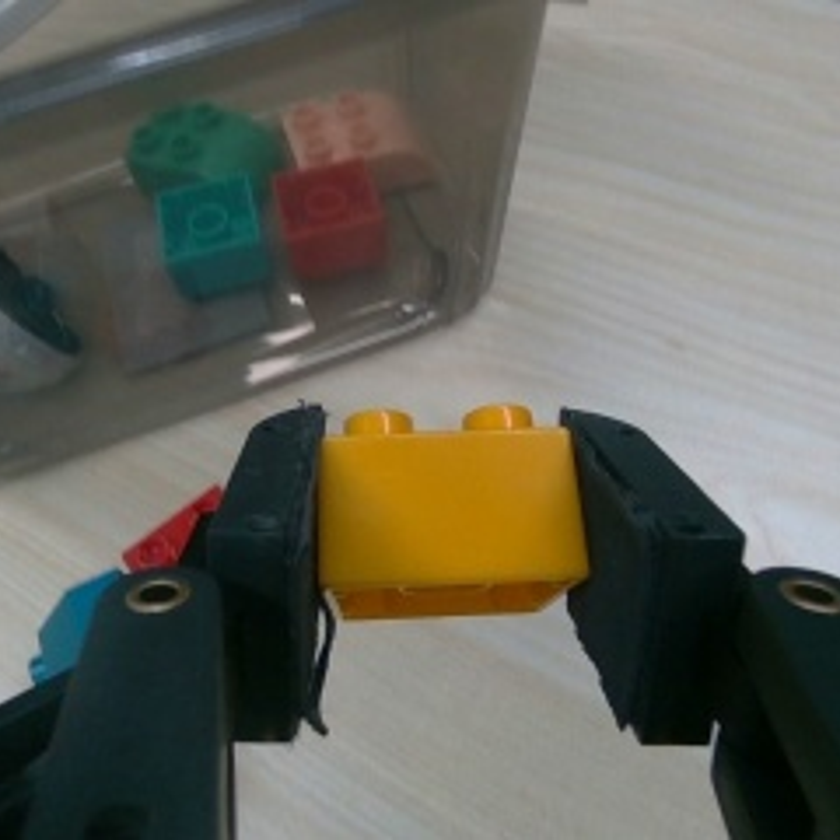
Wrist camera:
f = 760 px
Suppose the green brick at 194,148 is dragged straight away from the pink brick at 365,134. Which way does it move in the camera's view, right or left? left
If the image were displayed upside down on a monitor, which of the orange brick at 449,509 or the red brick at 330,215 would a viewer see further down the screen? the red brick
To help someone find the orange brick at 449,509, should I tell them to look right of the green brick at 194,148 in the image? yes
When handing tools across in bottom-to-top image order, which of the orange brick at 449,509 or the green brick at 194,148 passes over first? the orange brick
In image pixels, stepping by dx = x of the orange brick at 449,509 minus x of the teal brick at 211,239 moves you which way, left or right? right
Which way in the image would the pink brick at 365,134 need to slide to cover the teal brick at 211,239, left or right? left
